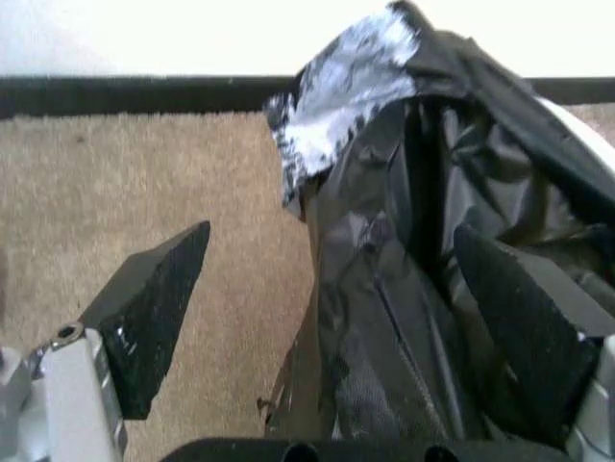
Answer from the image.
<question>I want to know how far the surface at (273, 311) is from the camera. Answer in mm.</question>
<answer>about 406 mm</answer>
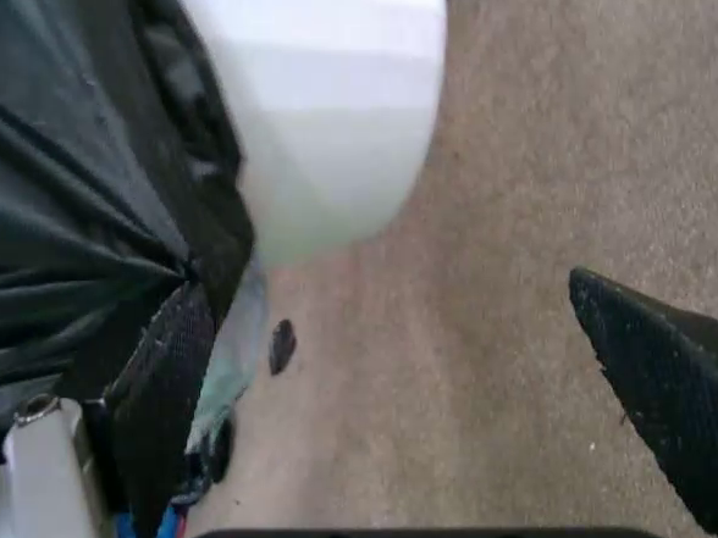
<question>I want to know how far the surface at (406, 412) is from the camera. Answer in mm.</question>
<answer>about 396 mm</answer>
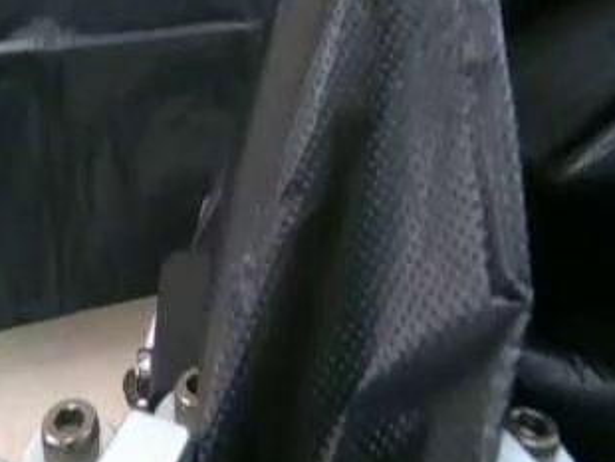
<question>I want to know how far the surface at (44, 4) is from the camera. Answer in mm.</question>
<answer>about 344 mm</answer>
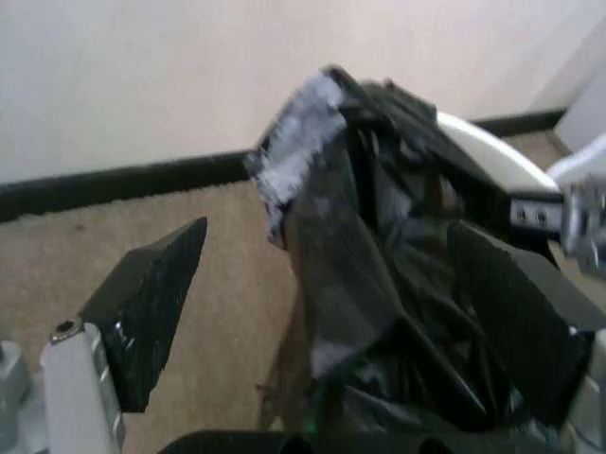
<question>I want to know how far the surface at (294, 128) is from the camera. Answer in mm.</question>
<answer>about 287 mm</answer>
